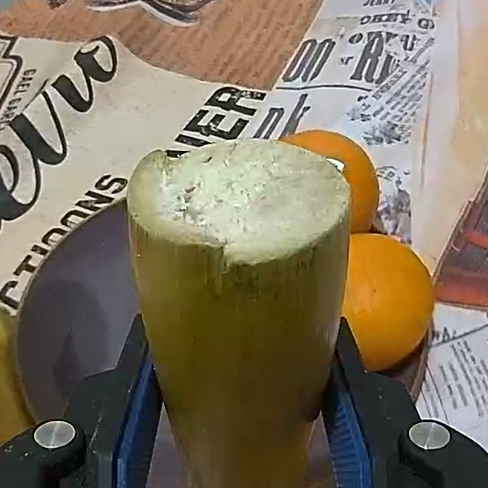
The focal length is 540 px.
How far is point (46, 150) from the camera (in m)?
0.386
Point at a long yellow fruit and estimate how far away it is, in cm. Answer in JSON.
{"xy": [239, 232], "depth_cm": 6.8}
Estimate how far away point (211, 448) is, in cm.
9.4
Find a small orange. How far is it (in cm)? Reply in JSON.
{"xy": [390, 299], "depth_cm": 21.4}
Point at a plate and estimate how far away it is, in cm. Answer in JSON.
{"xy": [77, 311], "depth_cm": 26.6}
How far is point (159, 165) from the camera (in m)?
0.080
